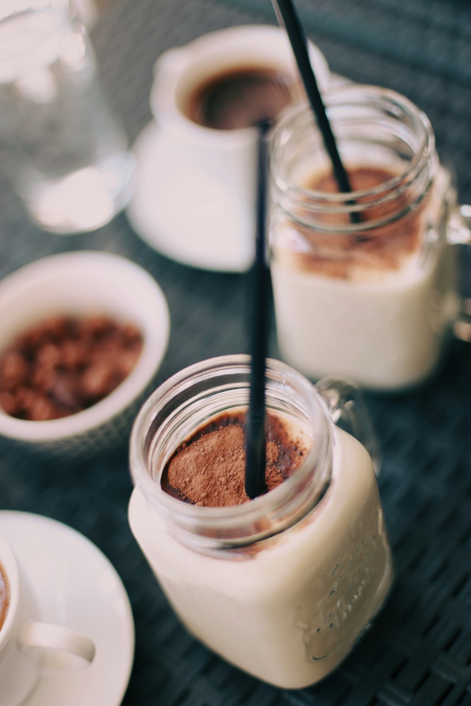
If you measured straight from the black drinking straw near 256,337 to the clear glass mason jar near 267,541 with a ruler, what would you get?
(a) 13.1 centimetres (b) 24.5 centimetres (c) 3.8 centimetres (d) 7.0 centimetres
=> d
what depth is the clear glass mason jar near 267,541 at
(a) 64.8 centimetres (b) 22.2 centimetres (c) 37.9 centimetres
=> c
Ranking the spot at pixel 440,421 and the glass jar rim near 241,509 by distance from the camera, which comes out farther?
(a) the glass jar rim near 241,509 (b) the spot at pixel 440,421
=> b
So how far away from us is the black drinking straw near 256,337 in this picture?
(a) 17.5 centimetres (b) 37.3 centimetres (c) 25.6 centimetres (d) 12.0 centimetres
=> b
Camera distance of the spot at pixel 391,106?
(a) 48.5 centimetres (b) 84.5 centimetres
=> a
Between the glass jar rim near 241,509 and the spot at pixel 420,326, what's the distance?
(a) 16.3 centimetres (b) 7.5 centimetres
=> a
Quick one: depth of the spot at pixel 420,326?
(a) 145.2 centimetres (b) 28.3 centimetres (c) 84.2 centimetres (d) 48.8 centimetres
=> d
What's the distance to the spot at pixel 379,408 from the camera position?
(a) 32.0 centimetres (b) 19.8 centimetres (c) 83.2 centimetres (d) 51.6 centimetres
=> d
